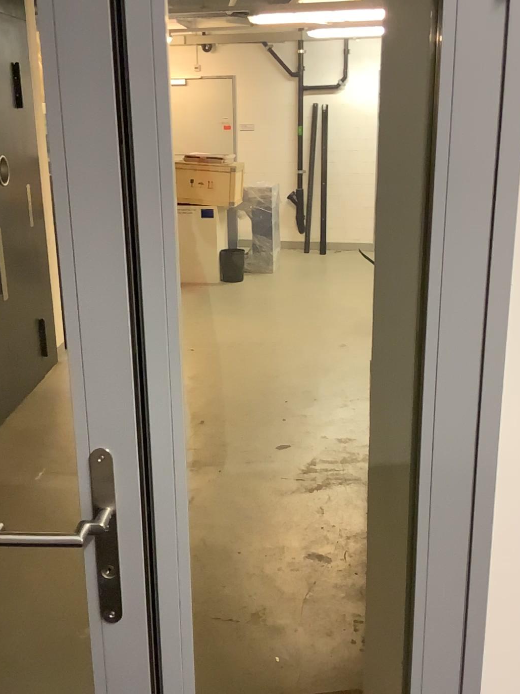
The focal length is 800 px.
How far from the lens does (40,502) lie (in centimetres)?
404

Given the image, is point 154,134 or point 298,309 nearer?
point 154,134

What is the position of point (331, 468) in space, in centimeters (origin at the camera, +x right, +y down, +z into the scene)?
(38, 64, 422)

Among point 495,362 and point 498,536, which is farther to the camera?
point 498,536

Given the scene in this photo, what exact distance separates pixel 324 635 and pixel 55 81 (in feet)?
8.20

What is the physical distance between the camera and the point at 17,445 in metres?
3.64

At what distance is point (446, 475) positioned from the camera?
4.45ft

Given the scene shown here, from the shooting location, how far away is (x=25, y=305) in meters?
3.48

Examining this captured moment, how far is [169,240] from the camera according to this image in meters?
1.24

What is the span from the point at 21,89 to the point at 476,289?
2428 mm

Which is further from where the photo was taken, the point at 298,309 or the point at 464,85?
the point at 298,309

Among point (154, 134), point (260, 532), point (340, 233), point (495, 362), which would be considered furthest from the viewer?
point (260, 532)

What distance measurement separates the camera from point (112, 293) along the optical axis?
1.08 m

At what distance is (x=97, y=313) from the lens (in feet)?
3.57

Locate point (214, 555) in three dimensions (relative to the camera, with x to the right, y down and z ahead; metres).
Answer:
(-0.20, 0.94, 3.62)

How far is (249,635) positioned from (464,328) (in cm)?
208

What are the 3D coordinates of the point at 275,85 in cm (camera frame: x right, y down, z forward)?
(6, -106, 326)

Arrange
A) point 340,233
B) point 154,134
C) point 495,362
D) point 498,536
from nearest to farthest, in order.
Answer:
point 154,134 → point 495,362 → point 498,536 → point 340,233

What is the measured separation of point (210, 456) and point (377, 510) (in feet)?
8.26

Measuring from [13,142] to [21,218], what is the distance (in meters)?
0.31

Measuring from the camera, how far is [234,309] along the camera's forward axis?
11.4 ft

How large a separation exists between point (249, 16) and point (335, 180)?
0.73m

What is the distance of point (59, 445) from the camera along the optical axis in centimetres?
366
